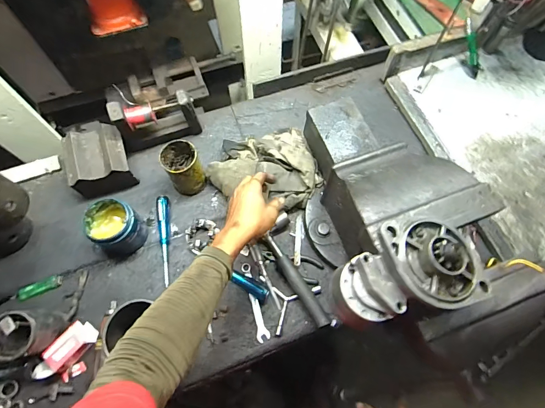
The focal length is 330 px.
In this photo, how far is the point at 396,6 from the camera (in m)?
1.16

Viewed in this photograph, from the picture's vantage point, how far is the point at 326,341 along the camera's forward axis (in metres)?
1.43

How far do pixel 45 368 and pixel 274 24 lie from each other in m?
0.89

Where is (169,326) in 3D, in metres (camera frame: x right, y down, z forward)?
(-0.129, 0.154, 0.414)

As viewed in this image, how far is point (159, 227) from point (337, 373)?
107.2 cm

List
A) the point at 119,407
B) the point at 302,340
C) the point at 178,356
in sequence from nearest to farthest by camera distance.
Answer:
the point at 119,407, the point at 178,356, the point at 302,340

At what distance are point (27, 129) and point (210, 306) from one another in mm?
735

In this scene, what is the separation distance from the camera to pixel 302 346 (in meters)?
1.47

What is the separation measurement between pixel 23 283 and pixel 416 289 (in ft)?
2.50

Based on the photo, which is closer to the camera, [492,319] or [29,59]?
[492,319]

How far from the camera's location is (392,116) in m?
0.87

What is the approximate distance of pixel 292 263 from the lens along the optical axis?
0.67 m

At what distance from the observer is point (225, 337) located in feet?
2.13

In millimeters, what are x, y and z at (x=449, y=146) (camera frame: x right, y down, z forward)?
(434, -140, 787)

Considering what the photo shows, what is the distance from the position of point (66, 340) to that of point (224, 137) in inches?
21.27

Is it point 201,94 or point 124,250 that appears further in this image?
point 201,94

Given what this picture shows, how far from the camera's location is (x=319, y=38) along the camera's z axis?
109.3 centimetres

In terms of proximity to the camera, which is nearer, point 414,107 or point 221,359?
point 221,359

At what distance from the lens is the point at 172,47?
2110 mm

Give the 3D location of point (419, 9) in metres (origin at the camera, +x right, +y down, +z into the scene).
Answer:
(0.519, -0.684, 1.134)

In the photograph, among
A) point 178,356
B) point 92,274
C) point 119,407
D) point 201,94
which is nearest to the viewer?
point 119,407

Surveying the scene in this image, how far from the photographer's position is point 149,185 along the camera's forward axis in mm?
775

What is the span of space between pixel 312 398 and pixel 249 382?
0.58 meters
